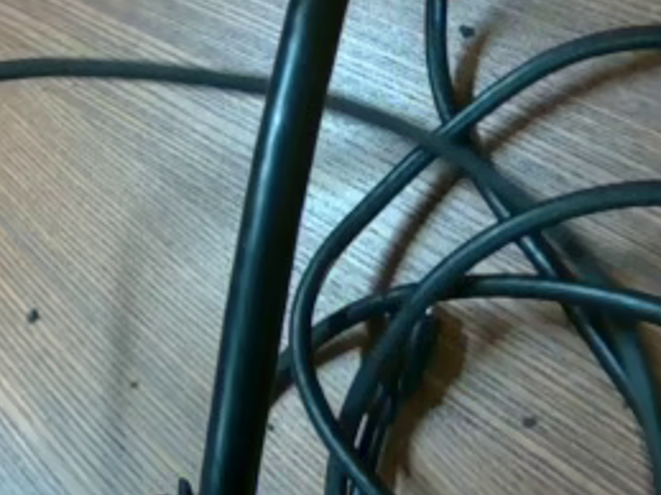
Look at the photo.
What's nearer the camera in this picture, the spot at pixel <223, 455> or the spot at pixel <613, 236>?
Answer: The spot at pixel <223, 455>
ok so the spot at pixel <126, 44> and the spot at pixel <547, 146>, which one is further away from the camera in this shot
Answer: The spot at pixel <126, 44>
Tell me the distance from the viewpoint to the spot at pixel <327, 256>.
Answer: 22.6 cm
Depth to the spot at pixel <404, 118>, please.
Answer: 23.5 cm
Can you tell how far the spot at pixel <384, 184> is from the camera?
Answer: 22.3 cm
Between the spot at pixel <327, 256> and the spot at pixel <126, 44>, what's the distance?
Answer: 12.0 cm
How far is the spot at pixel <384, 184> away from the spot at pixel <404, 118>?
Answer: 2.4 cm
